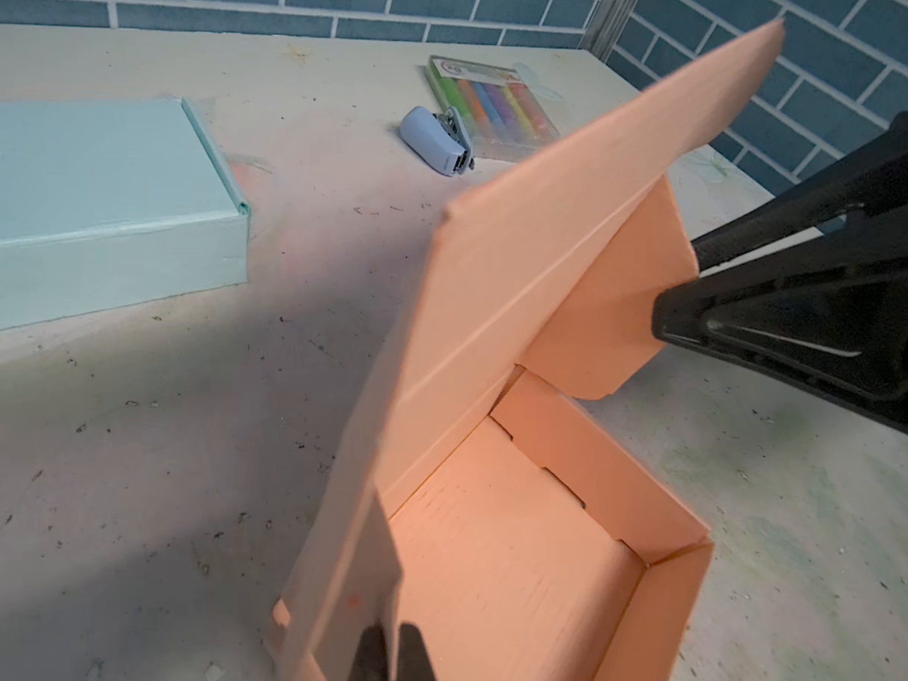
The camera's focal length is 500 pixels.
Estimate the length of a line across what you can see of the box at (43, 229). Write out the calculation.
True size ≈ 11.3 cm
Opposite edges: (43, 102), (44, 320)
Apparent size = √((44 − 43)² + (320 − 102)²) = 218 px
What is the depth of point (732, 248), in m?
0.160
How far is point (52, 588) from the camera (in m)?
0.179
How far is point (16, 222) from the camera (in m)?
0.215
